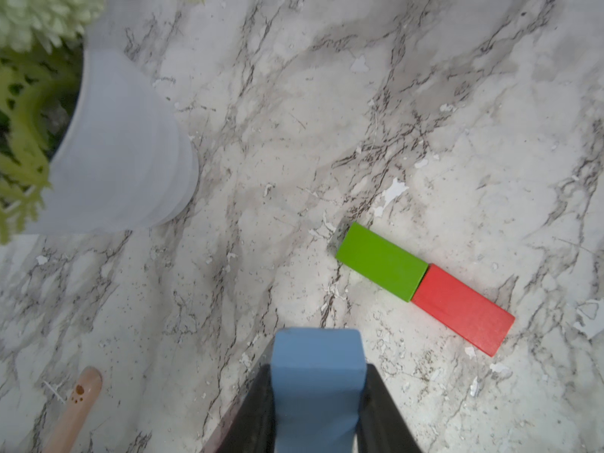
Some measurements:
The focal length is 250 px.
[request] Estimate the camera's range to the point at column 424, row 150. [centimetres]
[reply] 20.1
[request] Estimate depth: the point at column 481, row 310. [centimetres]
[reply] 16.4
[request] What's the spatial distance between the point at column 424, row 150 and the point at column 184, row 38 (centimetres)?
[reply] 25.1
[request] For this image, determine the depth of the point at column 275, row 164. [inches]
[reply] 8.8
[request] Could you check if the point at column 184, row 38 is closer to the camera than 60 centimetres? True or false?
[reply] true
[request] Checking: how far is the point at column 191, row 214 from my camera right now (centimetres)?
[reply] 23.3
